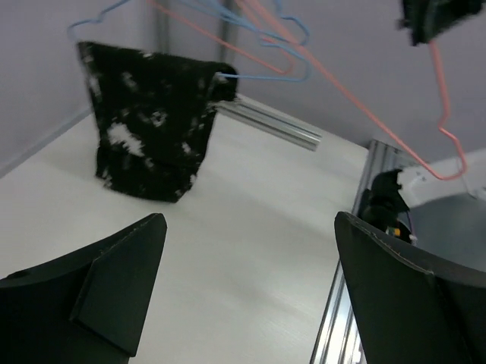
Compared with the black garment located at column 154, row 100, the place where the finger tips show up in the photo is lower.
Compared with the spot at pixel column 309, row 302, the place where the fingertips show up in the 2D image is higher.
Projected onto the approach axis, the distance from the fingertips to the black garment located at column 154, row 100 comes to 342mm.
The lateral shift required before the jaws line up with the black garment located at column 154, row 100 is 160mm to the left.
